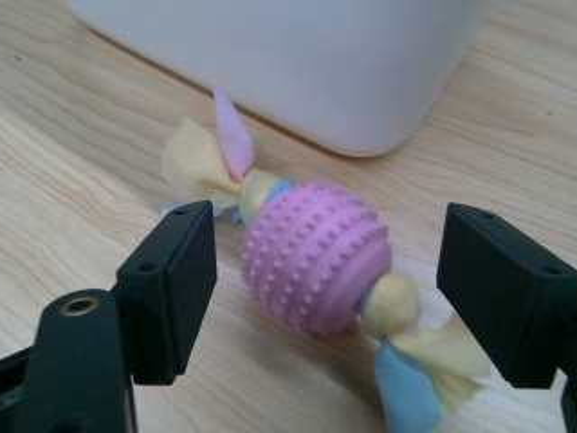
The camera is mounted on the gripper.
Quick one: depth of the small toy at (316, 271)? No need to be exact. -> I'd estimate 5 inches.
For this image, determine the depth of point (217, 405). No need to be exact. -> 6 inches, roughly.
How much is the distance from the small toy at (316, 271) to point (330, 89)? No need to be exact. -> roughly 3 inches
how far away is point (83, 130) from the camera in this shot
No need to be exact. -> It's roughly 9 inches from the lens.
